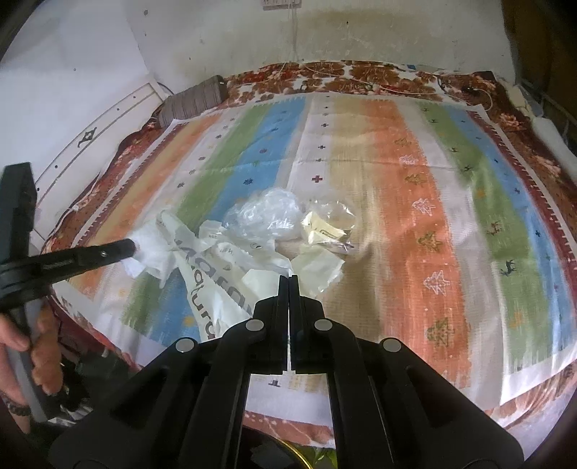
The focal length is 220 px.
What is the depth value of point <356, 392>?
4.6 centimetres
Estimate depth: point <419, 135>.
44.8 centimetres
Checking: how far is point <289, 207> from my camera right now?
28.8 centimetres
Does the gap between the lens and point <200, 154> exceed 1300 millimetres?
no
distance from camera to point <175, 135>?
78.5 centimetres
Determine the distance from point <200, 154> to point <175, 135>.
33.8 centimetres
